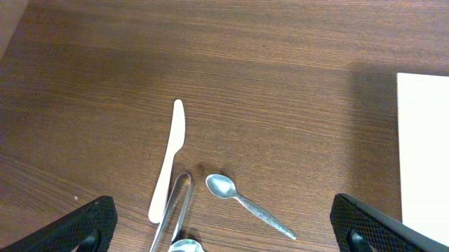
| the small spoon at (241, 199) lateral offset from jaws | right 0.022 meters |
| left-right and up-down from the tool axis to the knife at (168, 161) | left 0.082 meters / down 0.118 meters |
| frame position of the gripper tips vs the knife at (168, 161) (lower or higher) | lower |
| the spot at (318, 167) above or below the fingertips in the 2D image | above |
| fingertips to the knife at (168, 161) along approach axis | 0.203 meters |
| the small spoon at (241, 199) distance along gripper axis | 0.158 meters |
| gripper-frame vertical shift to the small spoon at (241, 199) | down 0.149 meters |
